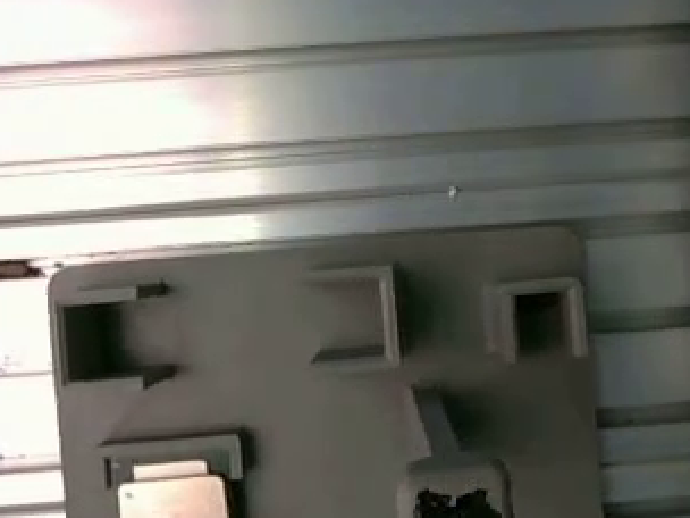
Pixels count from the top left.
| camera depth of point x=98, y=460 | 36 centimetres |
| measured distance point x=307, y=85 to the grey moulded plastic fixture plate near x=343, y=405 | 13 centimetres |
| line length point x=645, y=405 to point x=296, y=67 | 20 centimetres |
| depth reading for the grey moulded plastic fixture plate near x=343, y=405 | 37 centimetres |
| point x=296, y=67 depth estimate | 37 centimetres |
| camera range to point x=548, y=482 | 37 centimetres |
